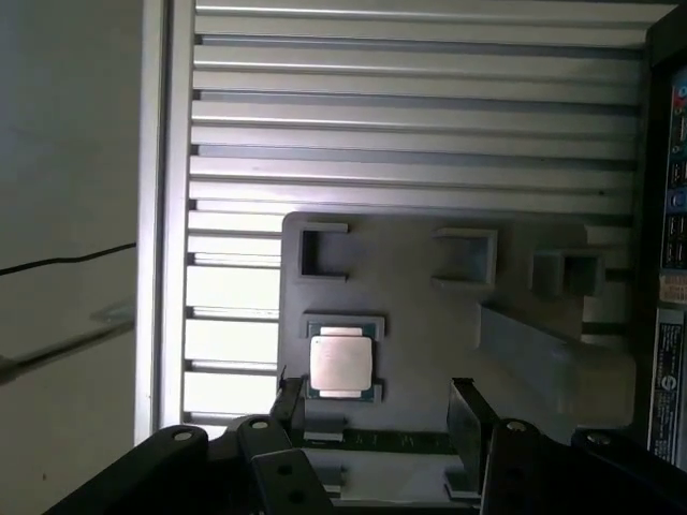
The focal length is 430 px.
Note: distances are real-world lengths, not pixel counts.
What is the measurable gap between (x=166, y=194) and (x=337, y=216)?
0.416ft

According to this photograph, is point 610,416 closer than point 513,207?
Yes

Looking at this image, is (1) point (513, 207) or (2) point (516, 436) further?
(1) point (513, 207)

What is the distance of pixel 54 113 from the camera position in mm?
1128

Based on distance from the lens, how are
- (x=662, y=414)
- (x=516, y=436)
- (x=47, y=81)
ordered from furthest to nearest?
1. (x=47, y=81)
2. (x=662, y=414)
3. (x=516, y=436)

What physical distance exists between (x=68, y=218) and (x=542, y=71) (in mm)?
1221

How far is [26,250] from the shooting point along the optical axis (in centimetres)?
114.3

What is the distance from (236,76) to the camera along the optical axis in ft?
1.002

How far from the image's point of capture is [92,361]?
1.154 metres

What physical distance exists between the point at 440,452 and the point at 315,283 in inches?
5.64

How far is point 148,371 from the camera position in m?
0.312

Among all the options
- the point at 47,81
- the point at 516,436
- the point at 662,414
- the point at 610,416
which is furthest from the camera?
the point at 47,81

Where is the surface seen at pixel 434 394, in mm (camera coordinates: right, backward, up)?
(65, -305, -95)

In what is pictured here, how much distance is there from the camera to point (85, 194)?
113.3 centimetres

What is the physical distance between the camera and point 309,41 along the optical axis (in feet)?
0.996

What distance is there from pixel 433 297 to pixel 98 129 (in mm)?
1162

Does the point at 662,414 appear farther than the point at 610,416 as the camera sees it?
Yes

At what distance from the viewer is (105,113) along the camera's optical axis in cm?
112.4

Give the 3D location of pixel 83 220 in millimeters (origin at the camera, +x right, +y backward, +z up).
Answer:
(-706, -1137, 114)

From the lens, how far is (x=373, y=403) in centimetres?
30.6

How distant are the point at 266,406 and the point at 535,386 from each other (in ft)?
0.636

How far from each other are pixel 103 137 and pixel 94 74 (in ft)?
0.556

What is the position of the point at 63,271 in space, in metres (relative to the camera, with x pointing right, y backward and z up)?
(-0.766, -1.148, -0.026)
